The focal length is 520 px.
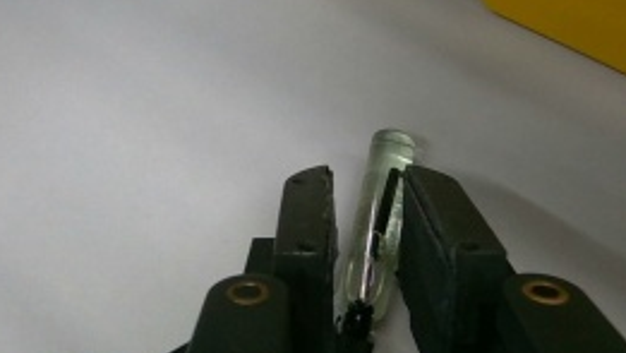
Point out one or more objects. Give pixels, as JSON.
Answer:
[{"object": "small clear tube", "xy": [375, 214]}]

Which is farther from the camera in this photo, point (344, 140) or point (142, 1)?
point (142, 1)

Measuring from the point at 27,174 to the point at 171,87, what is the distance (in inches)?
1.63

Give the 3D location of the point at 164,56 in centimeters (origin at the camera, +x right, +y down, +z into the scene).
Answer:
(-4.0, -3.3, 14.3)

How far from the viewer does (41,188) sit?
5.05 inches

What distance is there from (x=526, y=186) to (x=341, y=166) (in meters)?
0.041

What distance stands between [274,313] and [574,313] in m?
0.036

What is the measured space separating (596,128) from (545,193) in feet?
0.069

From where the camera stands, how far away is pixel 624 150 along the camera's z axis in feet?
0.378

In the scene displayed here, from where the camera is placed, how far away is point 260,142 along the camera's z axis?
5.00 inches

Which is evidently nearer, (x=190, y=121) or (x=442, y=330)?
(x=442, y=330)

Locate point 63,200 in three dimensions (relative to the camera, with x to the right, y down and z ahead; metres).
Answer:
(-0.060, 0.006, 0.126)

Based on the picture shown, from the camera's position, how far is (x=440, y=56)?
132 mm

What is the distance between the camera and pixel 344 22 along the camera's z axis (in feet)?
0.462

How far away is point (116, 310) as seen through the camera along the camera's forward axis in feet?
0.369

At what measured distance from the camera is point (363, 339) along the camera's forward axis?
0.098 meters

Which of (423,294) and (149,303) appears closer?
(423,294)

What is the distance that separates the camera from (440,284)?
0.242 feet
